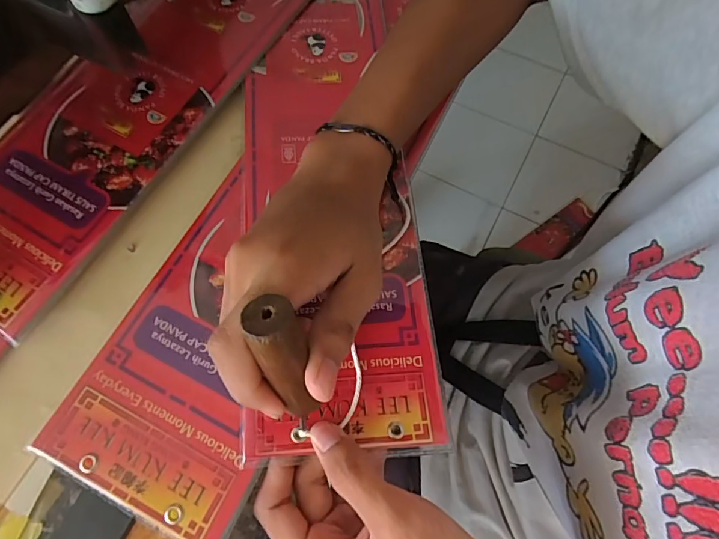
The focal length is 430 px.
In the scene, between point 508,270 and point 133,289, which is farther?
point 508,270

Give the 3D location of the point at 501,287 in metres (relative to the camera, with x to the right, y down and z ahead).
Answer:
(0.149, 0.018, 0.477)

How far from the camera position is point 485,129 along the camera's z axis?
131.0cm

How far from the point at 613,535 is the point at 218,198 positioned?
29.1 centimetres

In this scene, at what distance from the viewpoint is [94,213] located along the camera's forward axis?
25.2 centimetres

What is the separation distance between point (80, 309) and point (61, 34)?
0.511 ft

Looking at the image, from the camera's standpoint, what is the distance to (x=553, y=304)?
352 mm

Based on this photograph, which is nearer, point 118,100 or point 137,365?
point 137,365

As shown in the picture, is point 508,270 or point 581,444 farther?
point 508,270

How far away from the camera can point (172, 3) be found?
1.041 ft

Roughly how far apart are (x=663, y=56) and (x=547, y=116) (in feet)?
4.11

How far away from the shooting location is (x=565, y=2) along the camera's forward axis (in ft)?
0.98

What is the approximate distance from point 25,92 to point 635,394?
403mm

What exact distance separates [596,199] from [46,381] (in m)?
1.49

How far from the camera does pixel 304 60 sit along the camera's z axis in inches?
12.15

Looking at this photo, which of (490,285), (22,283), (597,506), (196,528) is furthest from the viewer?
(490,285)

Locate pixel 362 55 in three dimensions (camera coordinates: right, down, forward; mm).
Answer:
(2, -159, 313)

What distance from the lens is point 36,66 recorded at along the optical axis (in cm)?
24.3

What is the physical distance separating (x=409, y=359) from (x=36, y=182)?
0.26 m

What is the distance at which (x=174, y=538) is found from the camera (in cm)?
20.9

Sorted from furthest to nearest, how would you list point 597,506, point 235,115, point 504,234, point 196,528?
point 504,234 > point 235,115 > point 597,506 > point 196,528

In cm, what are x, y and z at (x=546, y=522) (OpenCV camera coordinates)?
(14.2, 19.4, 35.9)

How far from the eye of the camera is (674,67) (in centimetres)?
27.7
